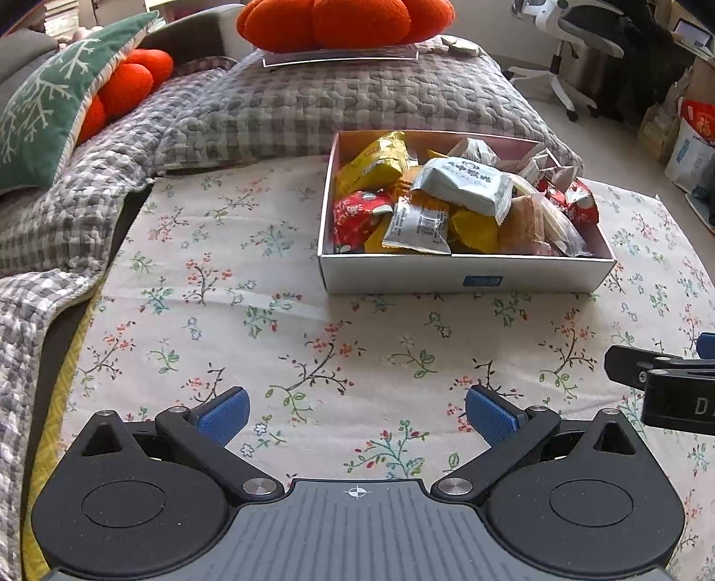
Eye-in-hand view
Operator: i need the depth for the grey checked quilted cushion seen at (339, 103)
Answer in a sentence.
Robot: The distance between the camera and the grey checked quilted cushion seen at (339, 103) comes out to 36 cm.
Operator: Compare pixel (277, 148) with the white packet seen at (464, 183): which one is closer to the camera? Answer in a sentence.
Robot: Of pixel (277, 148) and the white packet seen at (464, 183), the shallower in depth is the white packet seen at (464, 183).
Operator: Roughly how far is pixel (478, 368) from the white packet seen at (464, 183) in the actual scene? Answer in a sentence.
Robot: As the crow flies, pixel (478, 368) to the white packet seen at (464, 183) is 14 cm.
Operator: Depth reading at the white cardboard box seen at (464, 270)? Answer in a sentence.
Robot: The depth of the white cardboard box seen at (464, 270) is 24 cm.
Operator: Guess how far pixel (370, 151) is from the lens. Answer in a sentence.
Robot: Judging by eye, pixel (370, 151) is 28 cm from the camera.
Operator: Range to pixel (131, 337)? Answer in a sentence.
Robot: In this image, the depth of pixel (131, 337) is roughly 25 cm.
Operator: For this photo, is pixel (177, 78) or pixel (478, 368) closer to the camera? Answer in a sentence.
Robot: In the depth comparison of pixel (177, 78) and pixel (478, 368), the closer one is pixel (478, 368).
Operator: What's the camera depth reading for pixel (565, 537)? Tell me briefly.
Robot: Pixel (565, 537) sits 4 cm from the camera.
